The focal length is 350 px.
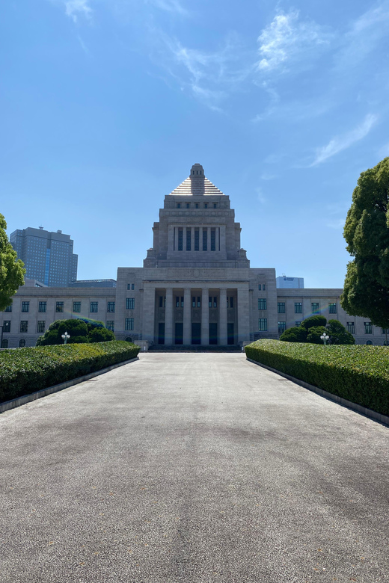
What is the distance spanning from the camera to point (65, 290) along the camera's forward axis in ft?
216

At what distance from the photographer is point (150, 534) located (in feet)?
12.4

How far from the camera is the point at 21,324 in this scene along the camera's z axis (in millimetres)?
64375

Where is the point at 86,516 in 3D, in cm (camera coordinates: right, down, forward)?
(-130, 271, 418)

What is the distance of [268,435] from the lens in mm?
7578

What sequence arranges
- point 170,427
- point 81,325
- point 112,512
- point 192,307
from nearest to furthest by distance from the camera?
point 112,512 < point 170,427 < point 81,325 < point 192,307

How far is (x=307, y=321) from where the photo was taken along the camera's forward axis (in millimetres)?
46531

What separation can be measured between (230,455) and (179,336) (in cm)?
5679

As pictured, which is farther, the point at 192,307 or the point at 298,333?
the point at 192,307

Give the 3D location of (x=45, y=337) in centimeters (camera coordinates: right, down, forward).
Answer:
(-1917, 591, 4450)

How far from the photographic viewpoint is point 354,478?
17.6 ft

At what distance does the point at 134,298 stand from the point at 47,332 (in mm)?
20043

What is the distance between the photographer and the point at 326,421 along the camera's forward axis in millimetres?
8891

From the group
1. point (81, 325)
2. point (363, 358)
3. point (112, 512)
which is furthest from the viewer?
point (81, 325)

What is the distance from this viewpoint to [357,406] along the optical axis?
10.2m

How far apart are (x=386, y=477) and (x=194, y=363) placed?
854 inches

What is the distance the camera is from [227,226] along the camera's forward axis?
69938 millimetres

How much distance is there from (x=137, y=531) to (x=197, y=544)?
0.70 meters

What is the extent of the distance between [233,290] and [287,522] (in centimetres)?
5655

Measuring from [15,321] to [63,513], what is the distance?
67.9m

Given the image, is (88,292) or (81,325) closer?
(81,325)

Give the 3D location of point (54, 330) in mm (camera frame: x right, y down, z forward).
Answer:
(-18069, 5059, 44625)

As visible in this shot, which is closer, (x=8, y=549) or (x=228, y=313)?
(x=8, y=549)
